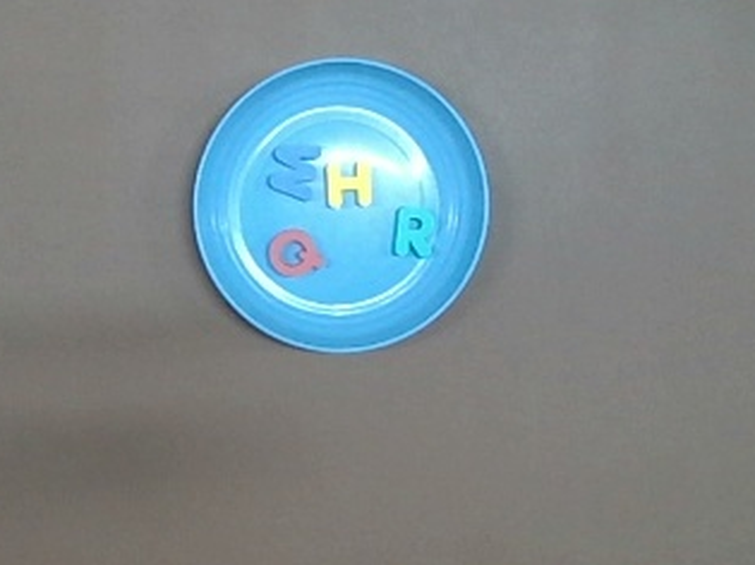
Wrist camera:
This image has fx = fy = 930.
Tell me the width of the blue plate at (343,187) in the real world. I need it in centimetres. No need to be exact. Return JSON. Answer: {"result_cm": 20}
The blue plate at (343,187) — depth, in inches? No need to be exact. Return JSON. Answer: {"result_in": 25}
